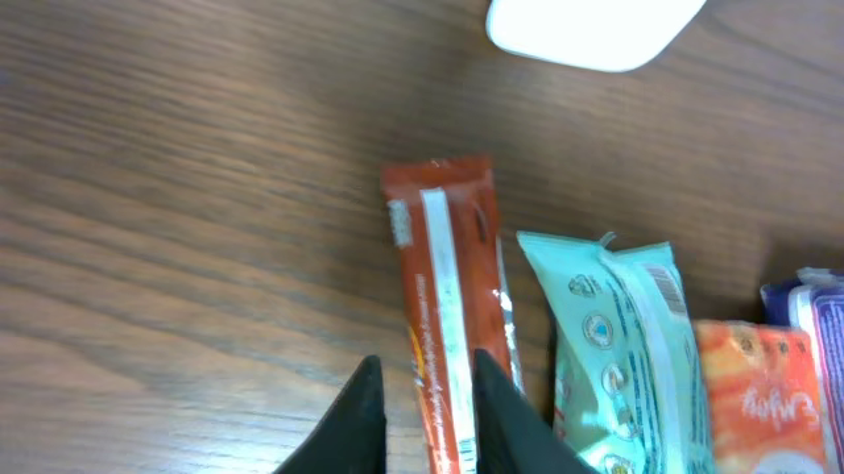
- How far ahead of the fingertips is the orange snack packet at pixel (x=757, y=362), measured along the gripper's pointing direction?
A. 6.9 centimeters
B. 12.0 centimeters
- A. 6.9 centimeters
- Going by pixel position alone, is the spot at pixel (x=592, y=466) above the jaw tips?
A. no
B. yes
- A. no
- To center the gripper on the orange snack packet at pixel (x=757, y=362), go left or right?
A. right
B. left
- A. right
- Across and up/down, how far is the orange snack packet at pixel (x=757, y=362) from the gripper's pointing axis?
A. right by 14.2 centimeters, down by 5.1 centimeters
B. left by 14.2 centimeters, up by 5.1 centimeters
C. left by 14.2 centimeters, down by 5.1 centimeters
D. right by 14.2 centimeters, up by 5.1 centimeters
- A. right by 14.2 centimeters, down by 5.1 centimeters
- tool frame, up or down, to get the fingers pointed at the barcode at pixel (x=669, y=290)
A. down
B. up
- A. down
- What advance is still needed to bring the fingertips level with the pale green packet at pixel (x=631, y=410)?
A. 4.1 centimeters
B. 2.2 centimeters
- A. 4.1 centimeters
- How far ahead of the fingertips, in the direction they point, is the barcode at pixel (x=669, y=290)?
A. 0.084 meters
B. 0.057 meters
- A. 0.084 meters
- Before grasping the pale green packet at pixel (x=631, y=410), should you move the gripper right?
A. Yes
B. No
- A. Yes
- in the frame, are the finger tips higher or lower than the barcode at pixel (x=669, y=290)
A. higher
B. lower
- B. lower
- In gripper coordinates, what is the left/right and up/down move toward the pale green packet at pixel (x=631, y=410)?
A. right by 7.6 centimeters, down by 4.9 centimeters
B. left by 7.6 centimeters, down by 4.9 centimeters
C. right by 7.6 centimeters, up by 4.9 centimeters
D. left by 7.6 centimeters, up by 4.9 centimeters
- A. right by 7.6 centimeters, down by 4.9 centimeters
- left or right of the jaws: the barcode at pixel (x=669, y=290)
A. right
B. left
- A. right
